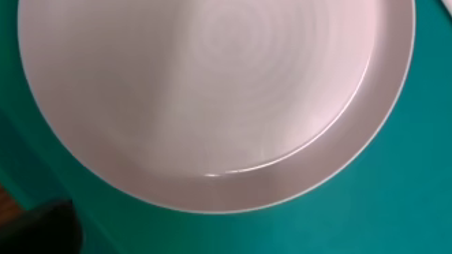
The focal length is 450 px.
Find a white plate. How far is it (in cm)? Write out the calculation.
Location: (216, 8)
Edges: (19, 19), (413, 19)
Size in pixels = 413 − 19 = 394 px
Real size ≈ 18.3 cm
Depth = focal length × real size ÷ size in pixels = 450 × 18.3 ÷ 394 = 20.9 cm
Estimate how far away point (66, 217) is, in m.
0.09
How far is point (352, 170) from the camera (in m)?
0.27
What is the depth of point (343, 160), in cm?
24.1
